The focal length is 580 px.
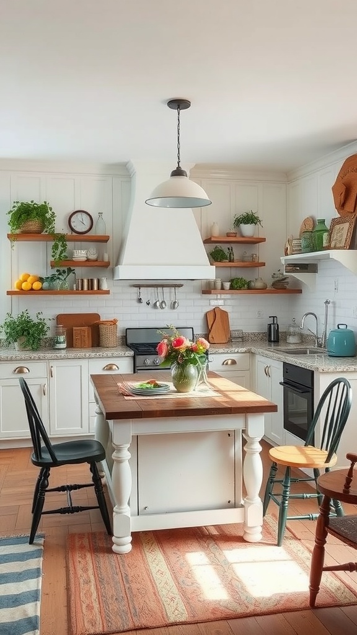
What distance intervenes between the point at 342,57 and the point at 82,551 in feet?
10.3

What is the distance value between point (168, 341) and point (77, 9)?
72.7 inches

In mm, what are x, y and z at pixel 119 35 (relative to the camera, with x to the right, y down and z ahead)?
(-300, -1447, 2971)

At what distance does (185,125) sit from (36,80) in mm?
1340

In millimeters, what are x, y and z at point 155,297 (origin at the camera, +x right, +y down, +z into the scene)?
(-239, -213, 6133)

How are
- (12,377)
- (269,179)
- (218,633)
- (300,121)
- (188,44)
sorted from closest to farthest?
(218,633)
(188,44)
(300,121)
(12,377)
(269,179)

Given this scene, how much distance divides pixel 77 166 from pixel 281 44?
3196 mm

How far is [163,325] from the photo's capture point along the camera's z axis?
20.1 ft

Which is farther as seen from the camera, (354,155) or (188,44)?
(354,155)

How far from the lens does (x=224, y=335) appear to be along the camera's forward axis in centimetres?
621

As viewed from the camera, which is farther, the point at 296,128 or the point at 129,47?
the point at 296,128

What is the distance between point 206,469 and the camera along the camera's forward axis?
3.43m

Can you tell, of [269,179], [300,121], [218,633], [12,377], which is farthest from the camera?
[269,179]

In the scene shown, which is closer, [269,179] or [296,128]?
[296,128]

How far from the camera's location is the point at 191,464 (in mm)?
3408

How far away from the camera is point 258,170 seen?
623cm

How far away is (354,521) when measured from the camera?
259 centimetres

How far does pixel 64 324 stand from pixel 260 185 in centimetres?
259

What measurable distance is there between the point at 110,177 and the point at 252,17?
11.0 ft

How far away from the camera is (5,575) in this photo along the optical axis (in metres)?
2.94

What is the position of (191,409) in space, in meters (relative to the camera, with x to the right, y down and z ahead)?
(0.07, 0.49, 3.09)

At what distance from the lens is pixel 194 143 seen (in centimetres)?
510

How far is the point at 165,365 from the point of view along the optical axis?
3506 mm
